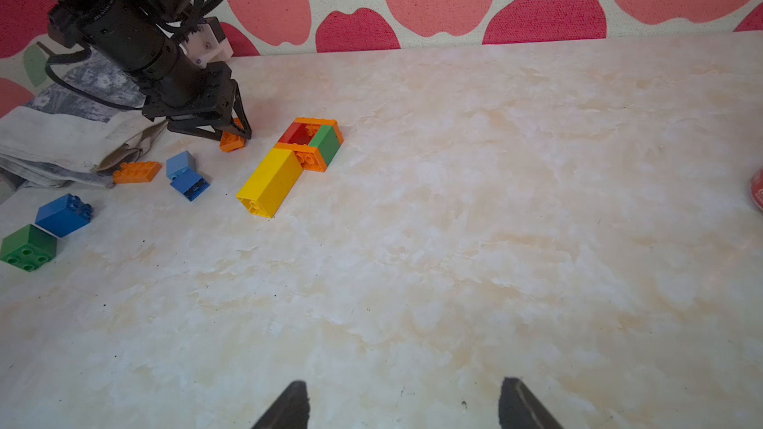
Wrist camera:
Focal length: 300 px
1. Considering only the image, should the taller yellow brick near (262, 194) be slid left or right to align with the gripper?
right
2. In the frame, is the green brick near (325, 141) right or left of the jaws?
left
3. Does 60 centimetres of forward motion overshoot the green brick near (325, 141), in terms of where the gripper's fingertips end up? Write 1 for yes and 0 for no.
1
